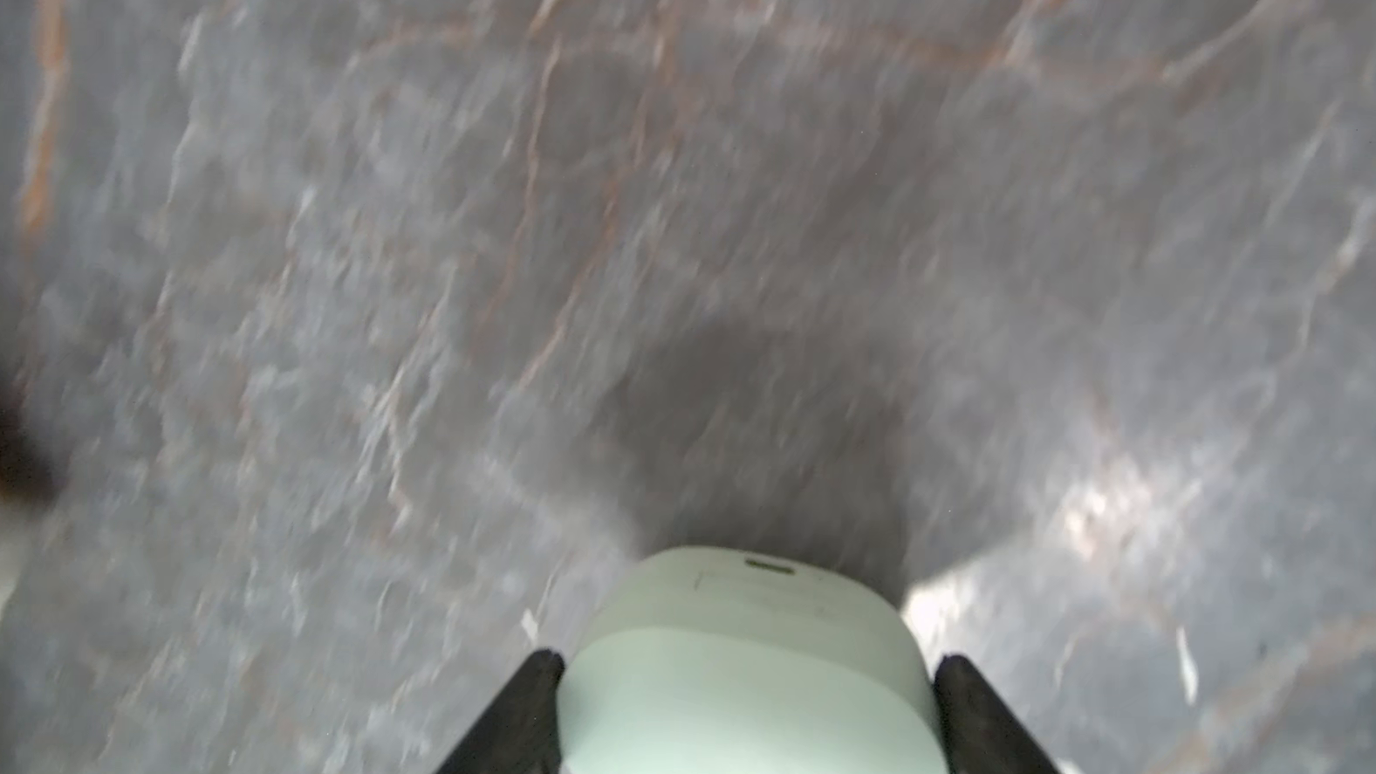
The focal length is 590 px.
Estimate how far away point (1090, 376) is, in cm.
9.3
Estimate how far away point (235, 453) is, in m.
0.132
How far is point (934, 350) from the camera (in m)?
0.097
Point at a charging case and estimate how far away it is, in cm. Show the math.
Pixel: (747, 703)
Endpoints: (557, 708), (936, 708)
Size in pixels = 936 − 557 = 379 px
Real size ≈ 5.4 cm
Distance from the camera = focal length × real size ÷ size in pixels = 590 × 5.4 ÷ 379 = 8.4 cm
